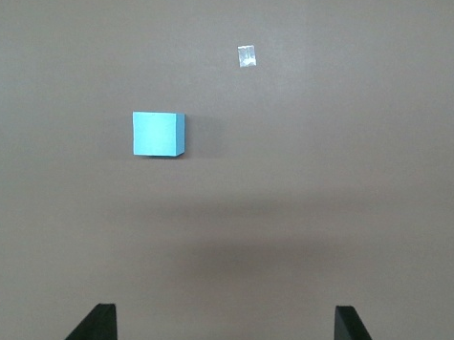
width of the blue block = 0.070 m
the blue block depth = 0.529 m
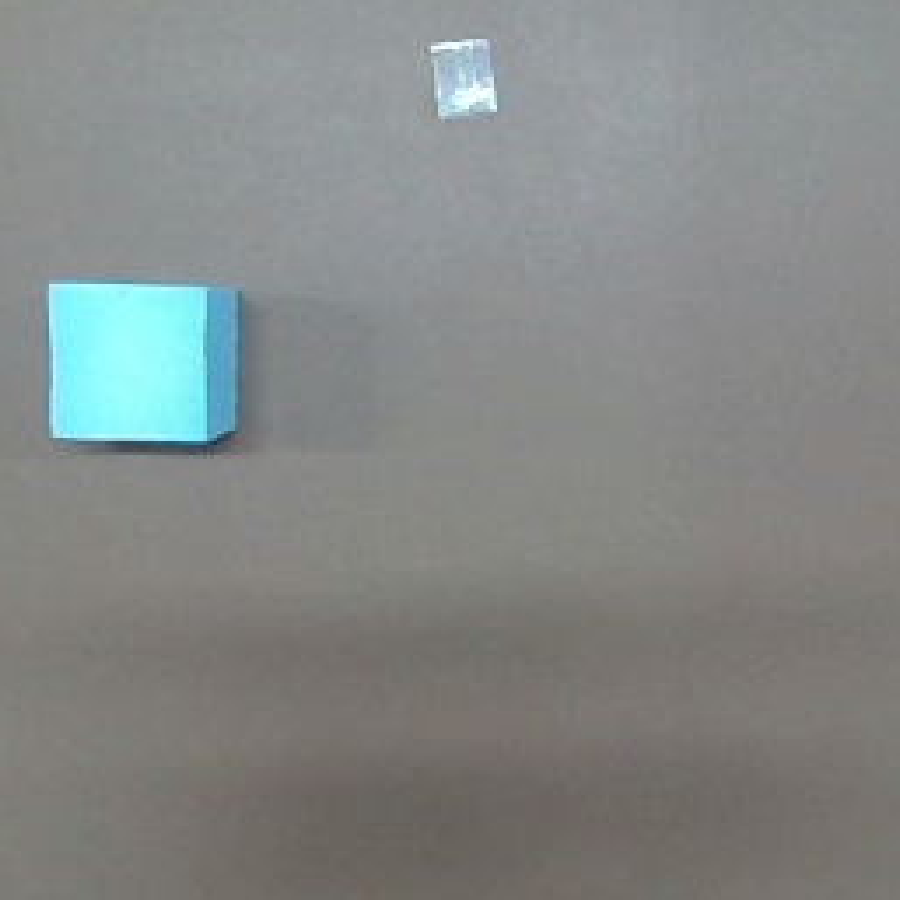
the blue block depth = 0.531 m
